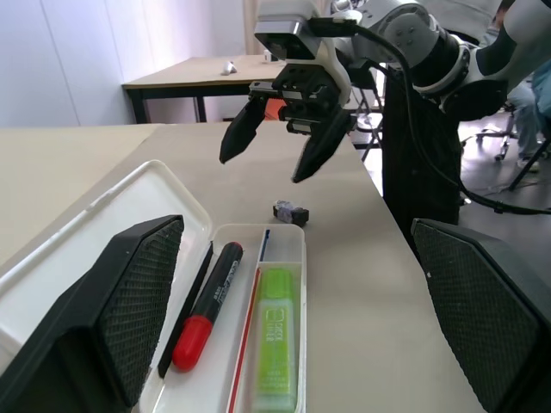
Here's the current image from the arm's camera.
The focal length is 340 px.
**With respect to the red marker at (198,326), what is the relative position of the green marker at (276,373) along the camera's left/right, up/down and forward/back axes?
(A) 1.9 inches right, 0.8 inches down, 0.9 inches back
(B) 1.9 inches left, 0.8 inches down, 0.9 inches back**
A

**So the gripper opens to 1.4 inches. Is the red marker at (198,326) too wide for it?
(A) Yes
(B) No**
B

